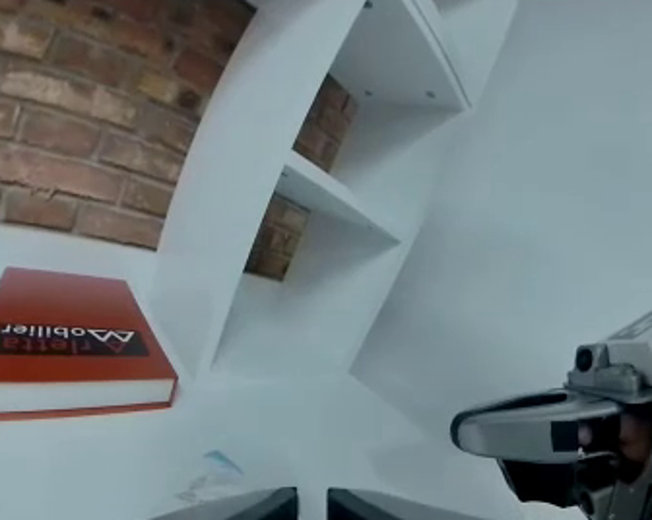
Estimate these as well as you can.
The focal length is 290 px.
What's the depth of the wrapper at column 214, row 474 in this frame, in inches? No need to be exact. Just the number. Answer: 7
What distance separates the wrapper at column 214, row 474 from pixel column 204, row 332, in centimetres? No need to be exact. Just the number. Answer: 15
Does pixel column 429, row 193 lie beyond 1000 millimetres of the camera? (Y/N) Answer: N
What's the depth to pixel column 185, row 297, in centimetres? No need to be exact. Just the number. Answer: 33
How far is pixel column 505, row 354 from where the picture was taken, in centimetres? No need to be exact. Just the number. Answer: 62
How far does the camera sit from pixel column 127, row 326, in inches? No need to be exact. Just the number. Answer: 11
